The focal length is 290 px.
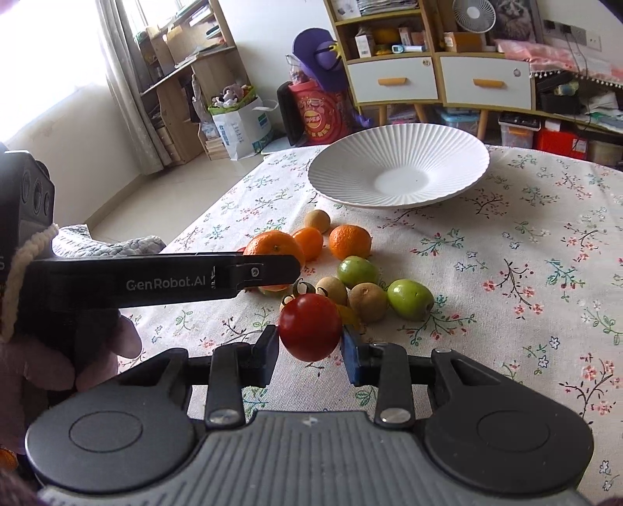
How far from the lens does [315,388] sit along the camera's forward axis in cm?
17.8

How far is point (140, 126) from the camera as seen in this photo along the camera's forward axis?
171.1cm

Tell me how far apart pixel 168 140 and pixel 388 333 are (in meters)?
2.253

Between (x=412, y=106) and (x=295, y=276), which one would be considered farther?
(x=412, y=106)

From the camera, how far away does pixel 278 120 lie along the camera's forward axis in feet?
5.124

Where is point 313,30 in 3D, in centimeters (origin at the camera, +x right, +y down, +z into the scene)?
(1.9, -108.5, 101.6)

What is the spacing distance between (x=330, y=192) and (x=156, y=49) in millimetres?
2426

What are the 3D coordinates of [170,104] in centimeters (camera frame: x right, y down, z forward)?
(-103.5, -119.7, 174.0)

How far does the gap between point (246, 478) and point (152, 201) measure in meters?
1.930

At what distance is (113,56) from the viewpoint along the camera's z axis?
1.311 meters

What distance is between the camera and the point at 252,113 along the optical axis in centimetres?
142.1

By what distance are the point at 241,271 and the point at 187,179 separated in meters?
1.810

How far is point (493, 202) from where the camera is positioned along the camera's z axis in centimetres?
25.1

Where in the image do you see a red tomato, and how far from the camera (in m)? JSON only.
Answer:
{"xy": [310, 327], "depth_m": 0.129}

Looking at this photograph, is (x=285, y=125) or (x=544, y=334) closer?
(x=544, y=334)

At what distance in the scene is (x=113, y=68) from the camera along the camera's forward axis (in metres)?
1.363

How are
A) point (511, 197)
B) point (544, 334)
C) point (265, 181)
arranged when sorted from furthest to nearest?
1. point (265, 181)
2. point (511, 197)
3. point (544, 334)

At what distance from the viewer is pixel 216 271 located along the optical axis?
0.109 meters
